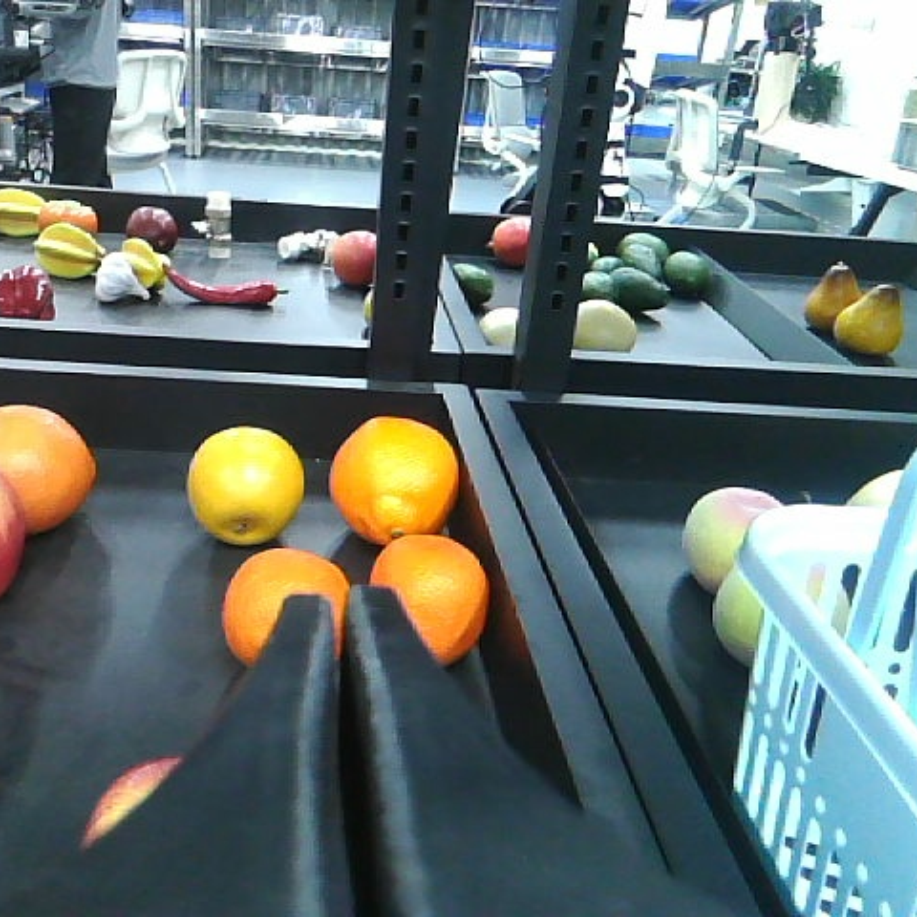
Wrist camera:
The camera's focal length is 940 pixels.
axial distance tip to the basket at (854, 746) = 18 centimeters.
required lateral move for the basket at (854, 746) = Right.
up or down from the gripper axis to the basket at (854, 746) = Down.
